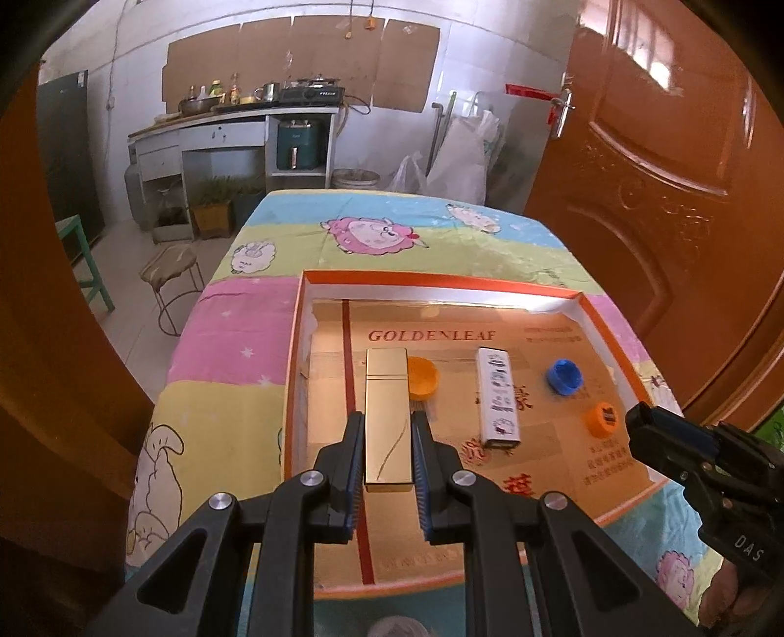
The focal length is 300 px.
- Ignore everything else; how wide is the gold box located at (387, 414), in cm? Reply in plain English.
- The span of the gold box located at (387, 414) from edge to edge is 1.7 cm.
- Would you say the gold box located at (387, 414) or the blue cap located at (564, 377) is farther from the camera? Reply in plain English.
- Checking the gold box located at (387, 414) against the blue cap located at (564, 377), the farther from the camera turns out to be the blue cap.
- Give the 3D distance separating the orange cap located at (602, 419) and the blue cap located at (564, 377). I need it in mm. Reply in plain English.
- Straight-line distance, the orange cap located at (602, 419) to the blue cap located at (564, 377): 50 mm.
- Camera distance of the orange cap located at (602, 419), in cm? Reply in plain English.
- The distance between the lens and the orange cap located at (602, 419) is 19.4 cm.
